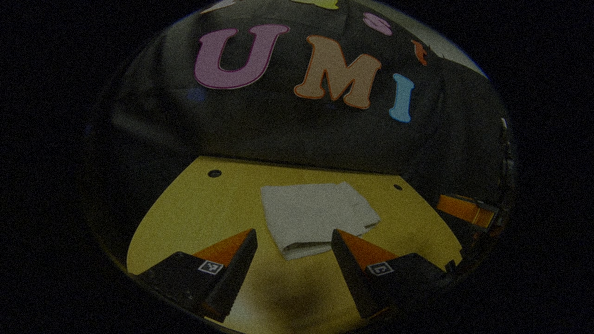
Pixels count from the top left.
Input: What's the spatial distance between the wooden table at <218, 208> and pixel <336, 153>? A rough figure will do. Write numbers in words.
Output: forty-nine centimetres
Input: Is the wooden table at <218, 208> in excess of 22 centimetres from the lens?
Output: yep
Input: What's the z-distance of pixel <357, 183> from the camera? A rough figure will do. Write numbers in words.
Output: sixty-one centimetres
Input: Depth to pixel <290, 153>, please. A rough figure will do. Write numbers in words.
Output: fifty-eight centimetres
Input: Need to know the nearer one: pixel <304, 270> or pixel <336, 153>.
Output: pixel <304, 270>
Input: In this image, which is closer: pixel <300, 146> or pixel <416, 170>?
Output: pixel <300, 146>
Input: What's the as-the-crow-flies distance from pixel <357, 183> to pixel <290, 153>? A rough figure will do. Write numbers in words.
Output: thirty-two centimetres
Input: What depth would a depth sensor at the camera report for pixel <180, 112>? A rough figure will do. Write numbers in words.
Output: thirty-eight centimetres
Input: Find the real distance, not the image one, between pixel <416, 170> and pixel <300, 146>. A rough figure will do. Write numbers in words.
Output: seventy-two centimetres
